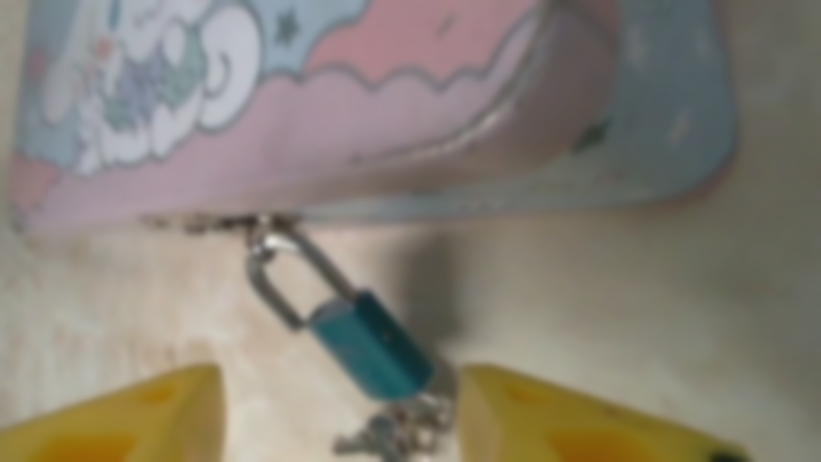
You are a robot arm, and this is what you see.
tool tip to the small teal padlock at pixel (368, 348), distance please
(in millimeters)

38mm

